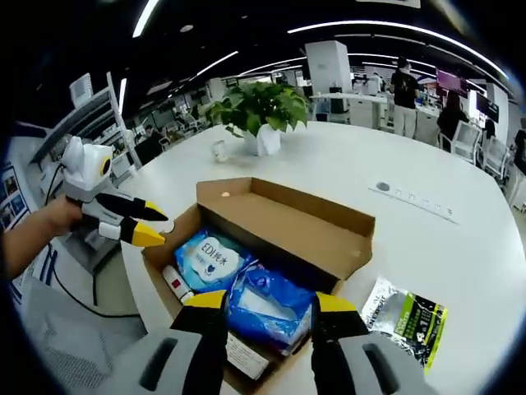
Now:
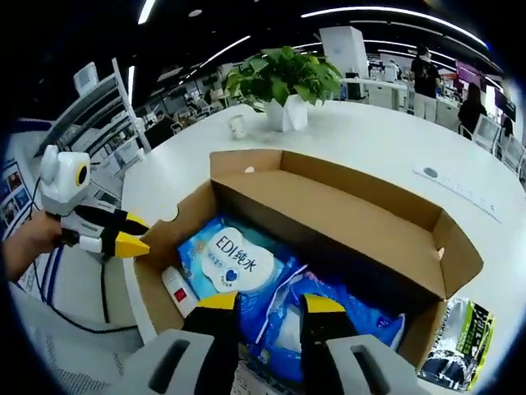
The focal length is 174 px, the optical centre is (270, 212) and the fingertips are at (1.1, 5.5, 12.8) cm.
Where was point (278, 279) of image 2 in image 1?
[240, 269]
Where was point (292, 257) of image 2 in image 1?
[249, 255]
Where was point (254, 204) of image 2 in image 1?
[227, 222]
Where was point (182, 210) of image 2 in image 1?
[177, 225]
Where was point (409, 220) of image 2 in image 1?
[348, 229]
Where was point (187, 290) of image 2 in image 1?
[181, 280]
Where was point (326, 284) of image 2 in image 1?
[270, 272]
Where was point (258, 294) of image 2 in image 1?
[227, 279]
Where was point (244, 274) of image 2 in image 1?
[219, 267]
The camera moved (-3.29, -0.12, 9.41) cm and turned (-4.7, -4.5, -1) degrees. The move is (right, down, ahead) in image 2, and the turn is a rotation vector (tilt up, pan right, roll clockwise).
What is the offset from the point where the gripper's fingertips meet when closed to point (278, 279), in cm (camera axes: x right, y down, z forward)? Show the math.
Match in image 1: (240, 269)
Lens distortion: small
Without the rotation = (240, 269) rotated by (4.7, 4.5, 1) degrees = (254, 253)
Parallax in y = 253 - 279 = -26 px
Pixels from centre = 253 - 212 = 41 px
Depth = (focal length · move down - pixels from centre · move ahead) / parallax = (174 · (-0.12) - 41 · 9.41) / (-26) = (-20.88 - 385.81) / (-26) = -406.69 / (-26) = 15.6 cm
Right of the camera ≈ 0.8 cm
Down from the camera ≈ 6.4 cm
From the fingertips = (right, down, depth) - fingertips = (0.8, 6.4, 15.6) - (1.1, 5.5, 12.8) = (-0.3, 0.9, 2.8) cm
Would closing now pinch that exact spot? no
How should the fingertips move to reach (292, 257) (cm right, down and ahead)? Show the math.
Match in image 1: (249, 255)
Lens distortion: small
Without the rotation = (249, 255) rotated by (4.7, 4.5, 1) degrees = (262, 240)
Parallax in x = 262 - 292 = -30 px
Pixels from centre = 262 - 270 = -8 px
Depth = (focal length · move right - pixels from centre · move ahead) / parallax = (174 · (-3.29) - (-8) · 9.41) / (-30) = (-572.46 - (-75.28)) / (-30) = -497.18 / (-30) = 16.6 cm
Right of the camera = (x - centre x) · depth / focal length = (292 - 270) · 16.6 / 174 = 2.1 cm
Down from the camera = (y - centre y) · depth / focal length = (257 - 212) · 16.6 / 174 = 4.3 cm
From the fingertips = (right, down, depth) - fingertips = (2.1, 4.3, 16.6) - (1.1, 5.5, 12.8) = (1.0, -1.2, 3.8) cm
Would closing now pinch that exact spot? no
